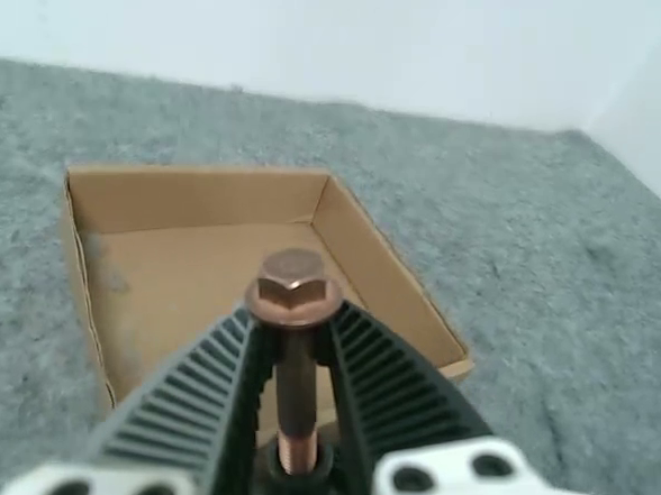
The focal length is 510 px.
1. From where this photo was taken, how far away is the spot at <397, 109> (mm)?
551mm
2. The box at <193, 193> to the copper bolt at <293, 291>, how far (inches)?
7.3in
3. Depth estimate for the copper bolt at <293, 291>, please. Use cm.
10.5cm
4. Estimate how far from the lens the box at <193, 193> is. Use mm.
275mm
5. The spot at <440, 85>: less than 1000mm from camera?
yes
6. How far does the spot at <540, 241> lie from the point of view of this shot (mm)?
450mm
